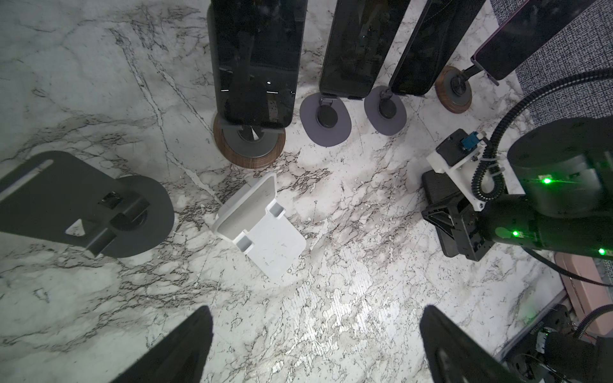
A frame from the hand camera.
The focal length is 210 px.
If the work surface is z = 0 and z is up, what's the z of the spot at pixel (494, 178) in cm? 12.7 centimeters
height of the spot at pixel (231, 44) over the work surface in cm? 12.2 centimeters
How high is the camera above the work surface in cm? 29.4 centimeters
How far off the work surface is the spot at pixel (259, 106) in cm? 8.3 centimeters
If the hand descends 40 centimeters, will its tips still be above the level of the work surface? no
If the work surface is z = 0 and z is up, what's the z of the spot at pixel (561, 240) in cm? 17.2 centimeters
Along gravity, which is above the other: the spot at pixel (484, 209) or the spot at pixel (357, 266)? the spot at pixel (484, 209)
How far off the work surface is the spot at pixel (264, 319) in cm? 0.0 centimeters
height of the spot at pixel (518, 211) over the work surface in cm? 14.2 centimeters
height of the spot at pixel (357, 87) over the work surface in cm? 7.3 centimeters
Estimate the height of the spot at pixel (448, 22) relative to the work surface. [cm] 13.5 centimeters
